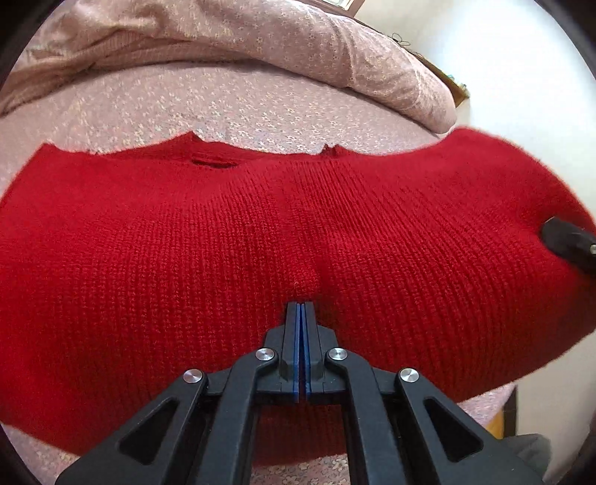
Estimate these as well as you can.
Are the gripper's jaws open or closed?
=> The gripper looks closed, with its two fingers nearly together.
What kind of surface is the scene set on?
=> It is a surface covered with pale pink fabric in a small floral-like pattern, probably a bed.
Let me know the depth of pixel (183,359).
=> 8.7 centimetres
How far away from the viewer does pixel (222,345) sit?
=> 9.4 centimetres
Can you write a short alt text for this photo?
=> A black robot gripper reaches toward a red knitted garment on pale pink patterned fabric.
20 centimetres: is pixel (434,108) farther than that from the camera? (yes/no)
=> yes
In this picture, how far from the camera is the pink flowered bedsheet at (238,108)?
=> 26.2 centimetres
